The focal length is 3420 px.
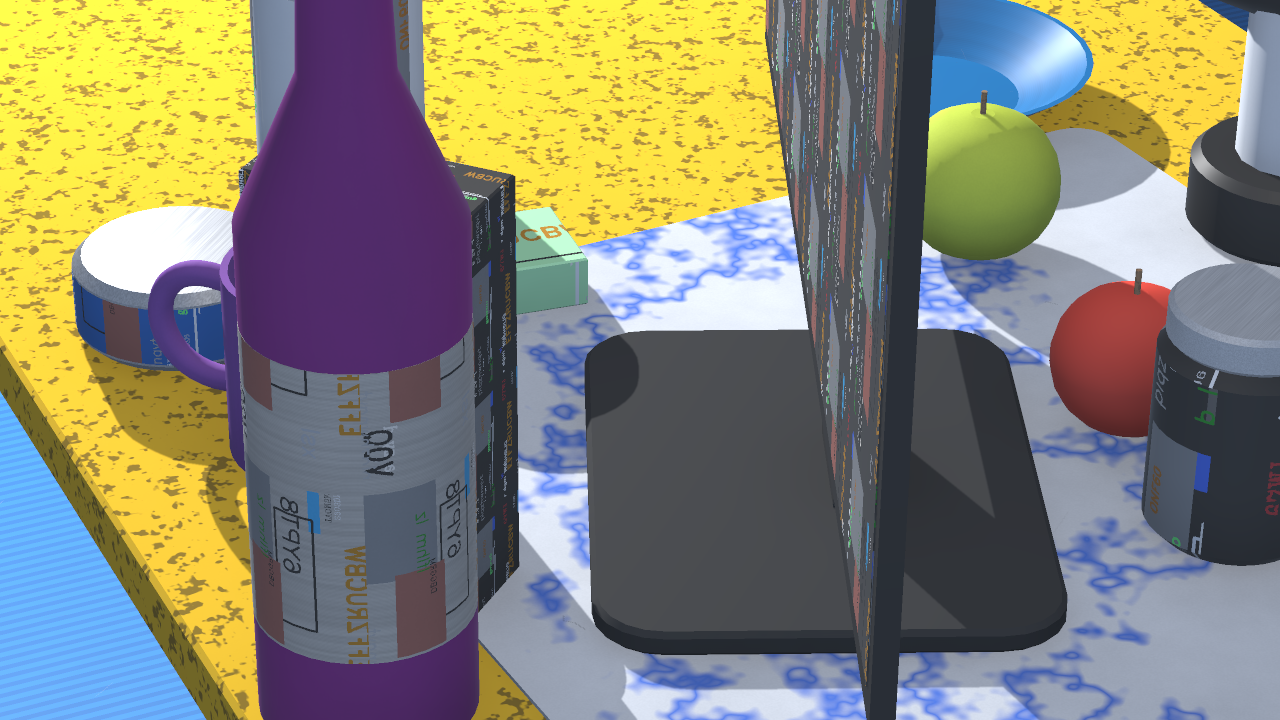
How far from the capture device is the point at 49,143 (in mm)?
1555

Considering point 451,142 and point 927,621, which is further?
point 451,142

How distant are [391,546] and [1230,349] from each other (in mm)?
313

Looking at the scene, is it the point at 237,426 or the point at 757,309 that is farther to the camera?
the point at 757,309

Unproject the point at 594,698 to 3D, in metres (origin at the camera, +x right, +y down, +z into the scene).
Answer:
(-0.016, 0.117, 1.178)

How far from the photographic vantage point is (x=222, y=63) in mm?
1632

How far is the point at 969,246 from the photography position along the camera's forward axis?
4.708 feet

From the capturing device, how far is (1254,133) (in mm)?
1456

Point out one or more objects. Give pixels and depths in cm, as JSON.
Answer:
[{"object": "monitor", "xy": [747, 425], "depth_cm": 132.0}]

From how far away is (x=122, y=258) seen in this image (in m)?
1.381

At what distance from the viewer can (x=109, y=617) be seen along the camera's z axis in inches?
103.56

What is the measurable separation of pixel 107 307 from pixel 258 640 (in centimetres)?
25.2

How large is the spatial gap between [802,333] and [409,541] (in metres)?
0.316

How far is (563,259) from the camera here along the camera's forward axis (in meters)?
1.412

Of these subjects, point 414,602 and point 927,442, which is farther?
point 927,442

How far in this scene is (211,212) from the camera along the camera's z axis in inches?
55.78

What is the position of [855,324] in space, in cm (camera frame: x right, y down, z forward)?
(6.7, -1.1, 106.7)

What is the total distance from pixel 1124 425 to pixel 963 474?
70mm
